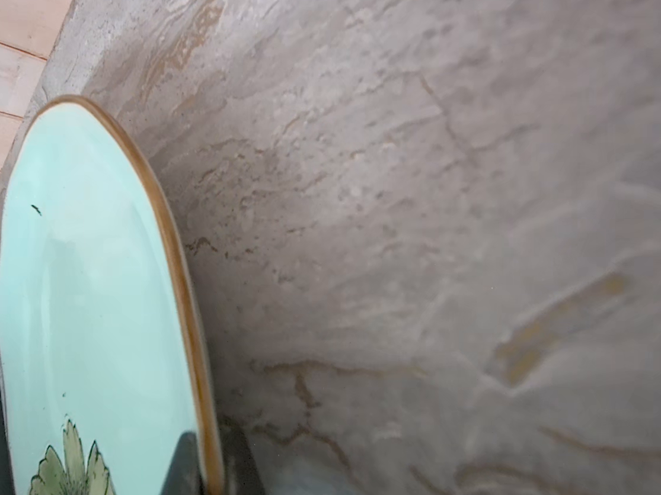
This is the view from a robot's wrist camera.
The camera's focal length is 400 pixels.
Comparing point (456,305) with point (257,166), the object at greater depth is point (257,166).
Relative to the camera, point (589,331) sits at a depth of 76 millimetres.
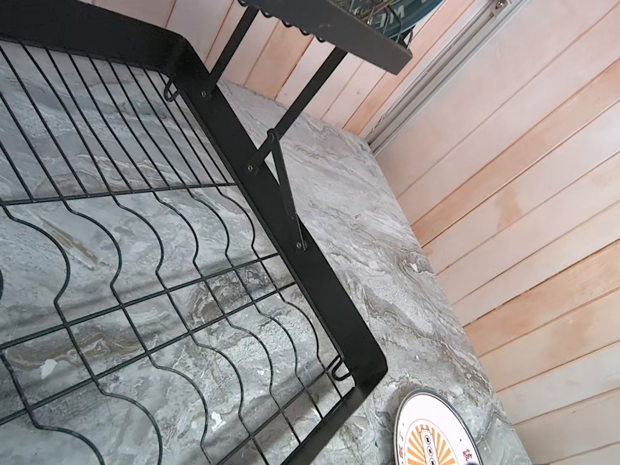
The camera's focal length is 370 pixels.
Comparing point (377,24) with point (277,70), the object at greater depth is point (277,70).
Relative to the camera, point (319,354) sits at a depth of 398 millimetres.
